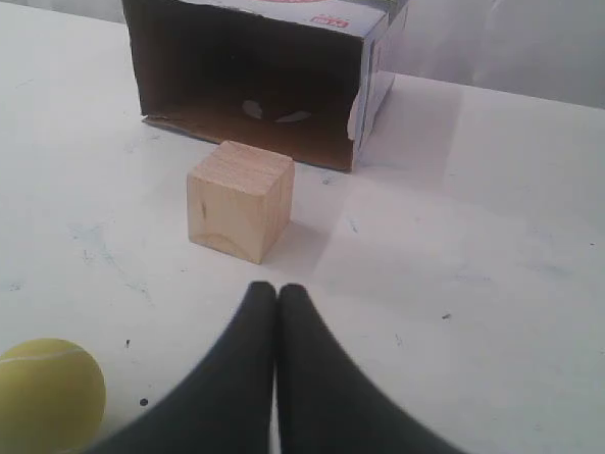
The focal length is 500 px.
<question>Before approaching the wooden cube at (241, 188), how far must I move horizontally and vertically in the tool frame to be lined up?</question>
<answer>2.1 centimetres left, 4.6 centimetres down</answer>
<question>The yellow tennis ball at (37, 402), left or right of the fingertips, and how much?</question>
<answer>10.0 centimetres left</answer>
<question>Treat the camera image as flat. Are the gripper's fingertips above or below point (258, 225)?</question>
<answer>below</answer>
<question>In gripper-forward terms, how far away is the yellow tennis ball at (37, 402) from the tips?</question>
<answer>roughly 6.9 centimetres</answer>
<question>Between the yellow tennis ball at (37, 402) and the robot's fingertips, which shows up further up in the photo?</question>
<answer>the robot's fingertips</answer>
